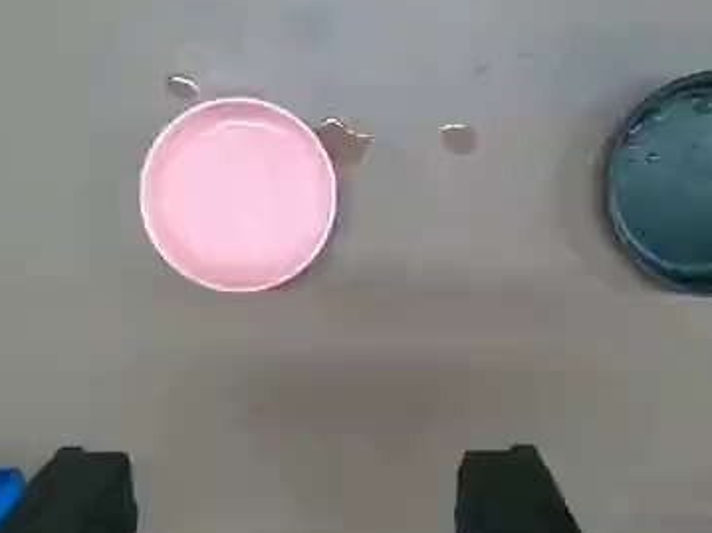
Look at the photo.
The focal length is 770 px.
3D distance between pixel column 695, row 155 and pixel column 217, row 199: 35.7 centimetres
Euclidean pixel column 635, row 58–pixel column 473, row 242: 18.2 centimetres
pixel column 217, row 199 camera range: 55.6 centimetres
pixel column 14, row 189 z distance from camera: 57.6 centimetres
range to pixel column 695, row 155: 57.1 centimetres
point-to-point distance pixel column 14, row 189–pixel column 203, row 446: 24.7 centimetres
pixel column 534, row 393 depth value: 60.7 centimetres
